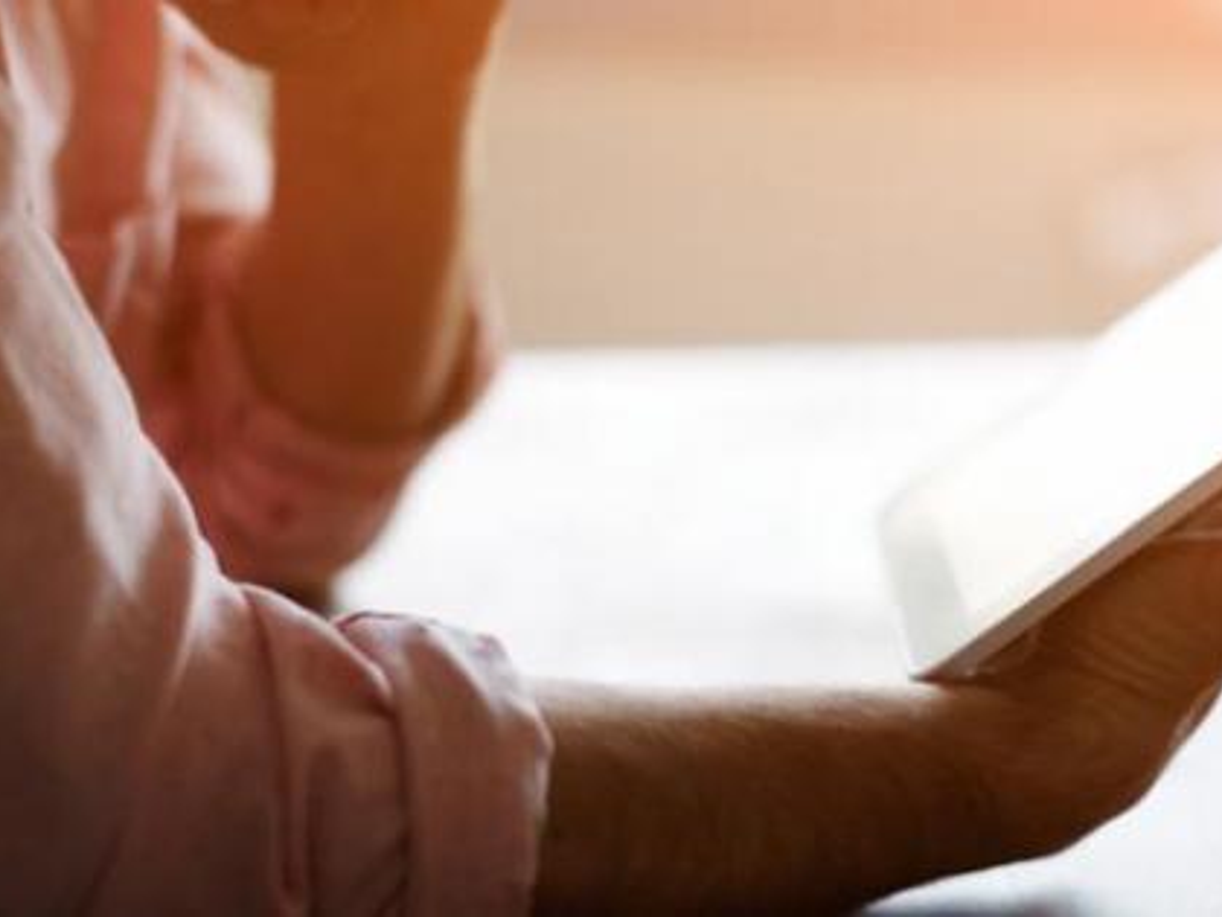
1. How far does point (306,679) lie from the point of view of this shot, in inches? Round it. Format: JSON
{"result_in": 32}
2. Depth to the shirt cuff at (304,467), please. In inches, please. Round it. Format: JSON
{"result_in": 46}
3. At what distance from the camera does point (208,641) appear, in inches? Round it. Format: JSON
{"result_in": 32}
